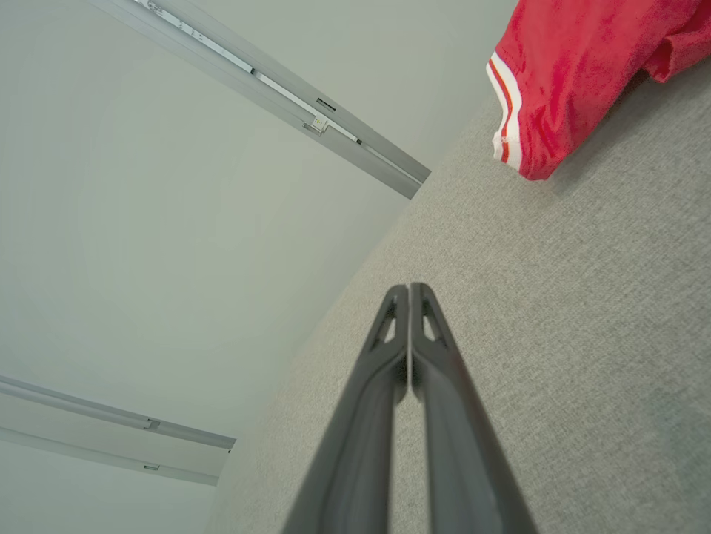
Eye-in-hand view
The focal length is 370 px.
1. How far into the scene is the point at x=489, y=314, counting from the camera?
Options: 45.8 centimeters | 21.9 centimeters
21.9 centimeters
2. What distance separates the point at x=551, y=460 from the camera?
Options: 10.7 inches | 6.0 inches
6.0 inches
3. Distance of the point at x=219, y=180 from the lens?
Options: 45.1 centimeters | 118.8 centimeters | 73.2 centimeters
73.2 centimeters
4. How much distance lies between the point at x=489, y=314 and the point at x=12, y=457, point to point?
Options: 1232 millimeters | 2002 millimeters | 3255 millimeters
1232 millimeters
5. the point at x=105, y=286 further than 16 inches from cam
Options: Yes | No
Yes
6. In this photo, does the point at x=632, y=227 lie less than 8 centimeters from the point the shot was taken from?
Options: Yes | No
No
